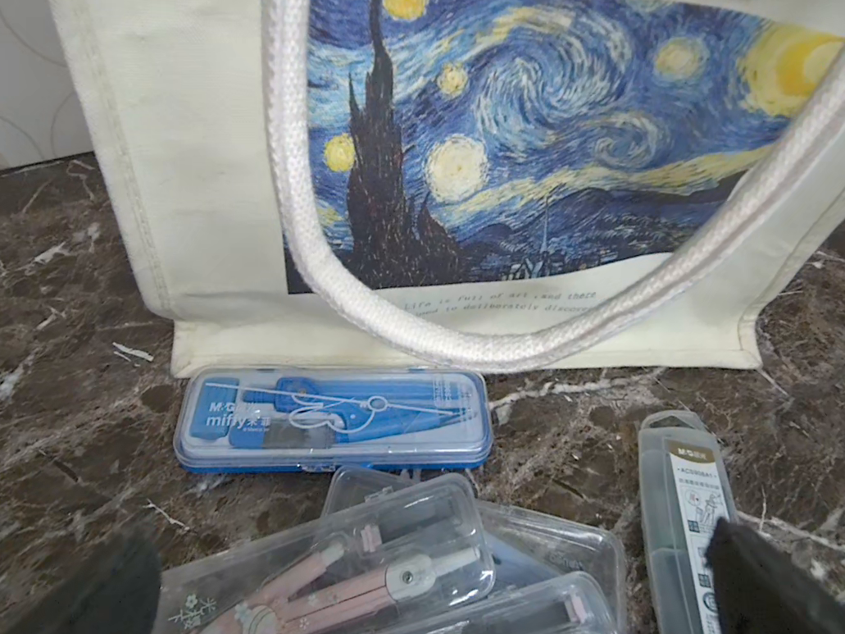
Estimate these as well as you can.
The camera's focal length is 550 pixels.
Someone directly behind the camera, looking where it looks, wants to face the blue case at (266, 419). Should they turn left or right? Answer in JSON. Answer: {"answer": "left"}
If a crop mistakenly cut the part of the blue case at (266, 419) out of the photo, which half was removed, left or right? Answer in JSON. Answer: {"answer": "left"}
